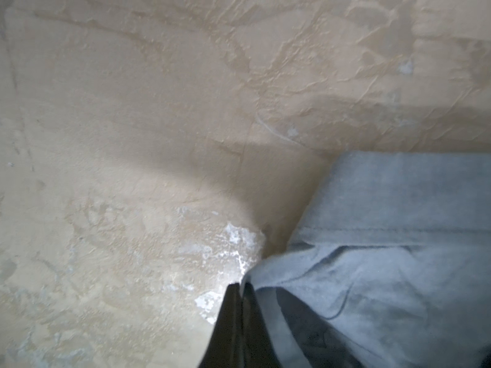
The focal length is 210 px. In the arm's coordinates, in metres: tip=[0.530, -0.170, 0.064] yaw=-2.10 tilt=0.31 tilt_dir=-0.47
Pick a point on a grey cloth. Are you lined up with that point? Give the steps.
Grey cloth: at (409, 272)
Where the gripper would land: (238, 249)
Error right in the picture ≈ 0.101 m
Error up in the picture ≈ -0.007 m
Picture right, in the arm's axes = (cos(yaw), sin(yaw)) = (cos(-2.10), sin(-2.10)) = (-0.505, -0.863)
Picture up, in the arm's axes = (-sin(yaw), cos(yaw)) = (0.863, -0.505)
Move = error right × picture right + error up × picture up = 0.101 × (-0.505, -0.863) + (-0.007) × (0.863, -0.505) = (-0.057, -0.084) m
Target = tip + move = (0.530, -0.170) + (-0.057, -0.084) = (0.473, -0.254) m
Length of the move = √((-0.057)² + (-0.084)²) = 0.102 m
Lined up (within 0.02 m)? 0.102 ≥ 0.02, so no
